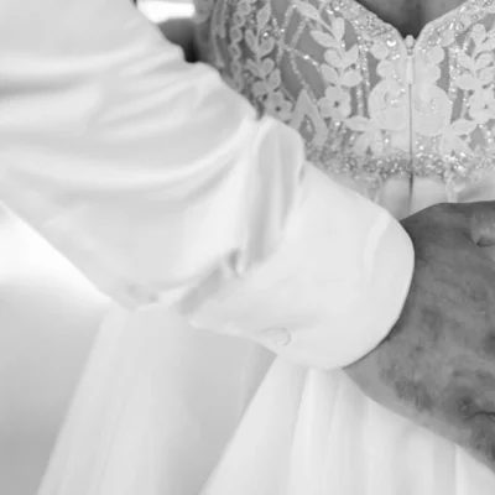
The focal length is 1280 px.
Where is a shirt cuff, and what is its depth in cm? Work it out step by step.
Location: (319, 281)
Edges: (225, 333), (399, 224)
Size in pixels = √((399 - 225)² + (333 - 224)²) = 205 px
True size ≈ 11.3 cm
Depth = focal length · true size / size in pixels = 1280 · 11.3 / 205 = 70.6 cm
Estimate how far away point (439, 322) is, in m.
0.716
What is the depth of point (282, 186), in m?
0.697
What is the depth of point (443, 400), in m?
0.712
